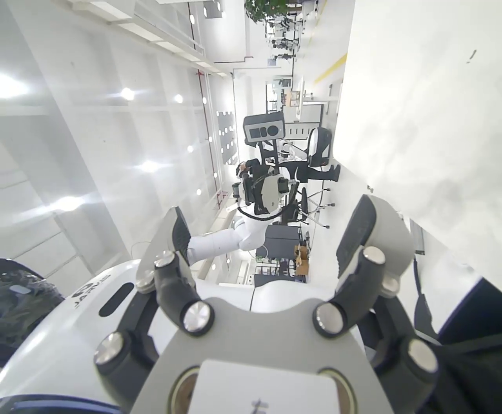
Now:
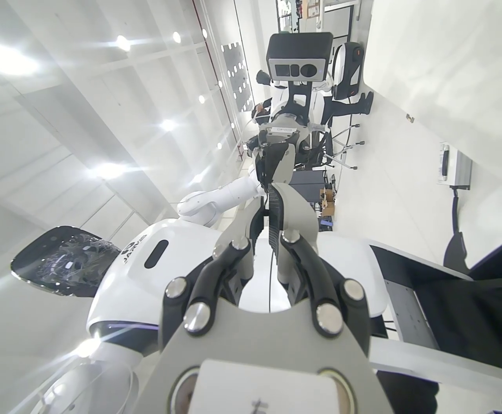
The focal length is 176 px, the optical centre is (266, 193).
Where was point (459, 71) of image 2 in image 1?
[398, 160]
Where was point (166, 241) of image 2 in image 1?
[131, 285]
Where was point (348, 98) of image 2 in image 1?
[320, 167]
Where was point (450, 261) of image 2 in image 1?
[419, 324]
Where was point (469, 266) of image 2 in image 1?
[436, 331]
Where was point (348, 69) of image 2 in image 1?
[320, 145]
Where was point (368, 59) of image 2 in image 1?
[336, 141]
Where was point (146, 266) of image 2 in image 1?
[100, 313]
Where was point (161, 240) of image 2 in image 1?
[126, 283]
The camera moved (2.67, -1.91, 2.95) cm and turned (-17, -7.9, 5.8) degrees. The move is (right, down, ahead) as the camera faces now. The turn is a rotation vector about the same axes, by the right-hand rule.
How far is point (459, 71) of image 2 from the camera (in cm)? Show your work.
In image 1: (398, 160)
Lens distortion: small
With the camera's turn undone = (398, 160) rotated by (17, 7.9, -5.8) degrees = (455, 72)
Disparity in x = 455 - 459 = -4 px, too small to triangulate
Depth by eye ~ 20.7 cm
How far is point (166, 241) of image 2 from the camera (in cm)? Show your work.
In image 1: (131, 285)
Lens distortion: small
With the camera's turn undone = (131, 285) rotated by (17, 7.9, -5.8) degrees = (183, 231)
Disparity in x = 183 - 166 = 17 px
Pixels from centre = 183 - 266 = -83 px
Depth = (focal length * move right - pixels from centre * move ahead) / disparity = (176 * 2.67 - (-83) * 2.95) / 17 = (469.92 - (-244.85)) / 17 = 714.77 / 17 = 42.0 cm
